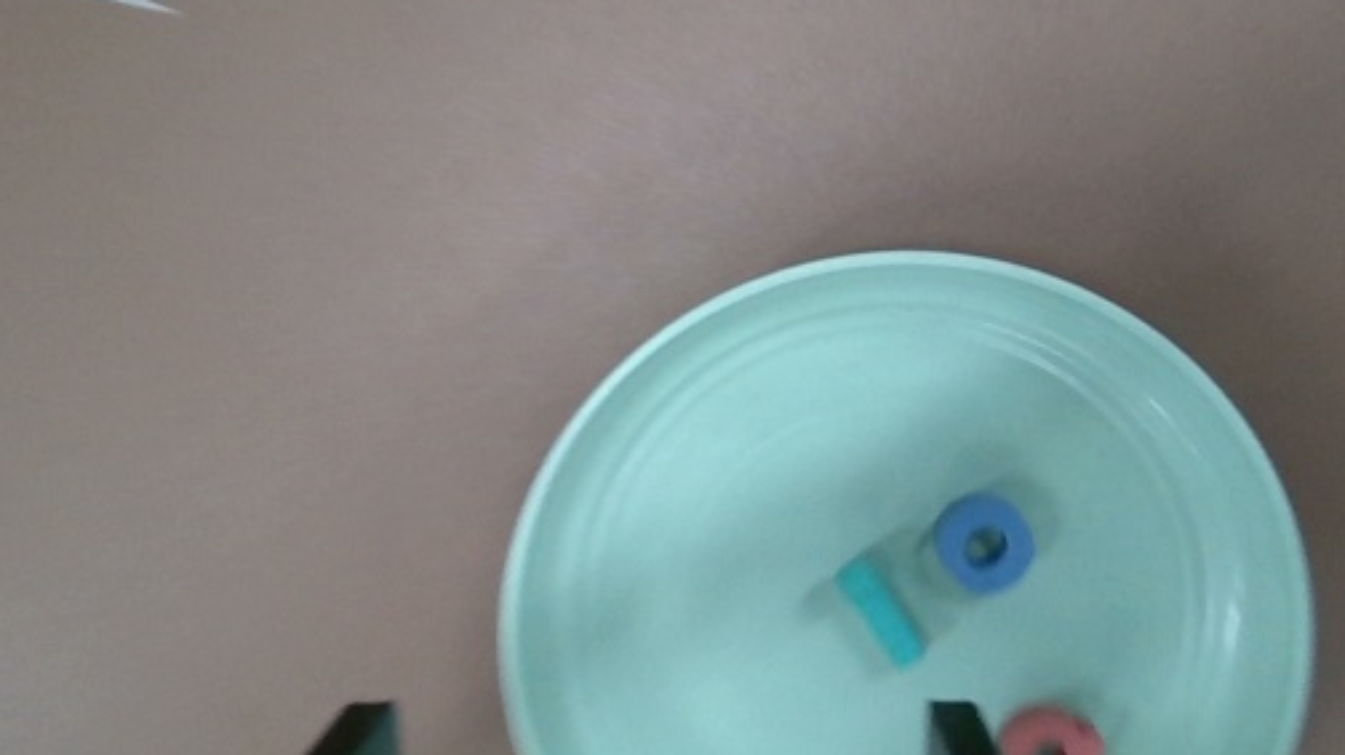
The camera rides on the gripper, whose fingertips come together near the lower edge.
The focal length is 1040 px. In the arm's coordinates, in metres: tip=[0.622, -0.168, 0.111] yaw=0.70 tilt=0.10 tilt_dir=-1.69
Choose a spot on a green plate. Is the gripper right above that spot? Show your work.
Green plate: pixel (671, 577)
Going straight down, the gripper lands at: (719, 518)
Gap right in the image ≈ -0.012 m
Gap up in the image ≈ -0.016 m
Image right, in the arm's axes = (cos(yaw), sin(yaw)) = (cos(0.70), sin(0.70)) = (0.765, 0.644)
Image up, in the arm's axes = (-sin(yaw), cos(yaw)) = (-0.644, 0.765)
Move = gap right · image right + gap up · image up = -0.012 · (0.765, 0.644) + (-0.016) · (-0.644, 0.765) = (0.001, -0.020) m
Goal = tip + move = (0.622, -0.168) + (0.001, -0.020) = (0.623, -0.188) m
Length of the move = √(0.001² + (-0.020)²) = 0.02002 m
Lined up (within 0.02 m)? 0.02002 ≥ 0.02, so no
